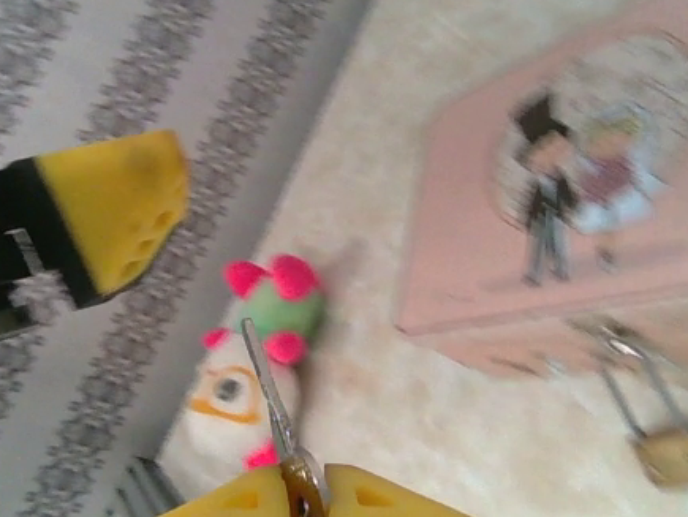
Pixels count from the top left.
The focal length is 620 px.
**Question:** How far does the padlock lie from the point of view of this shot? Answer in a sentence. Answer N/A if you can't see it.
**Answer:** Seen from the camera, the padlock lies at a depth of 0.298 m.

